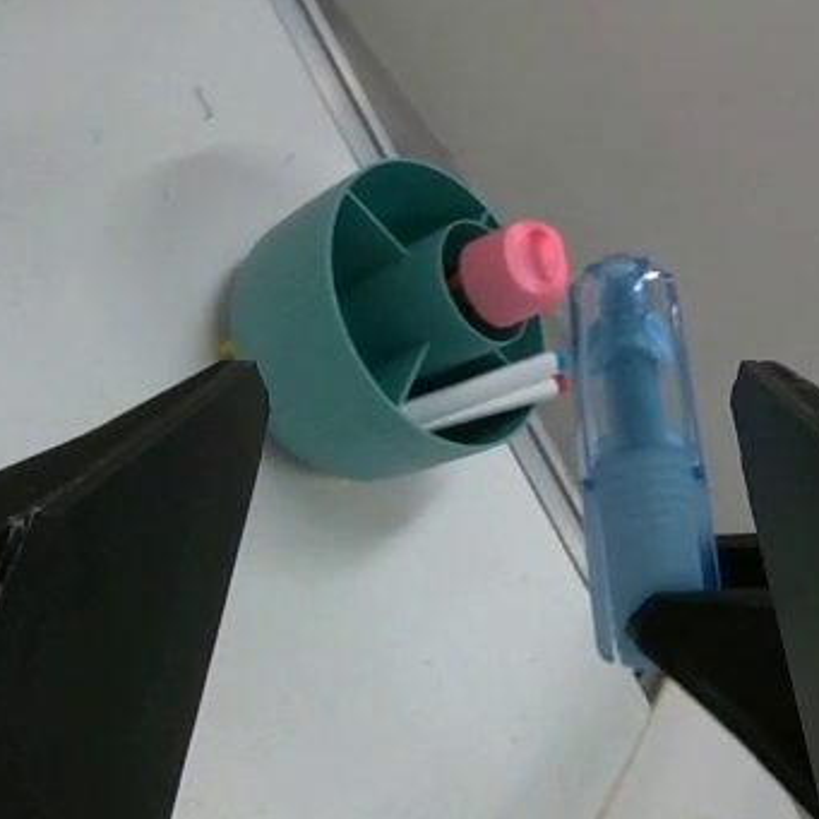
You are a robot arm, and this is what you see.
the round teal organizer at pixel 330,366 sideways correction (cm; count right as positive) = -8.0
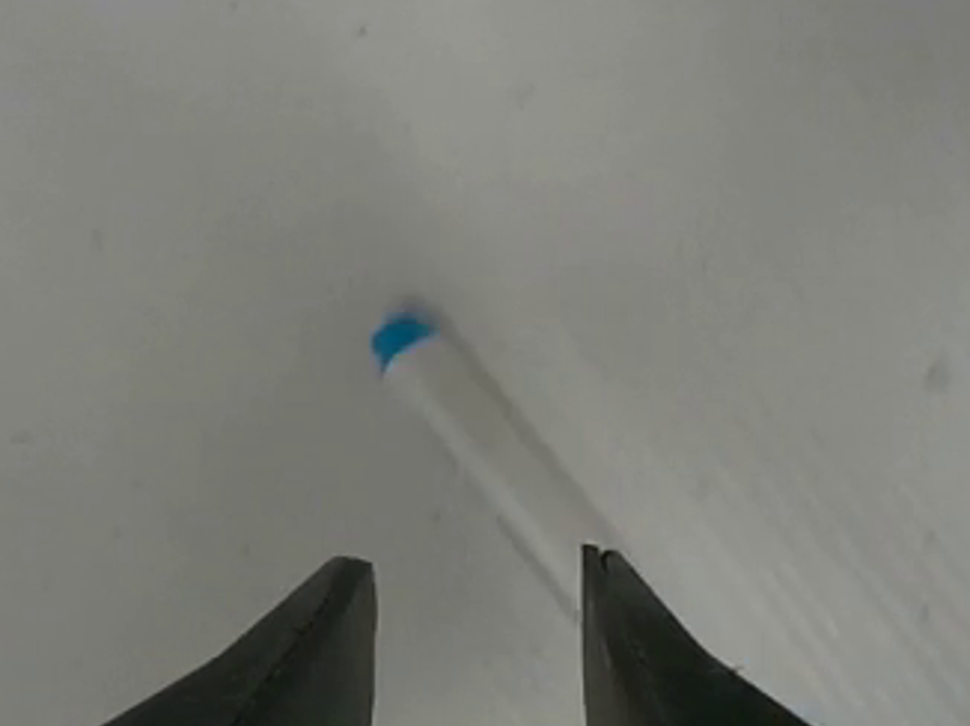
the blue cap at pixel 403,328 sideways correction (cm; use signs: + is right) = -1.6
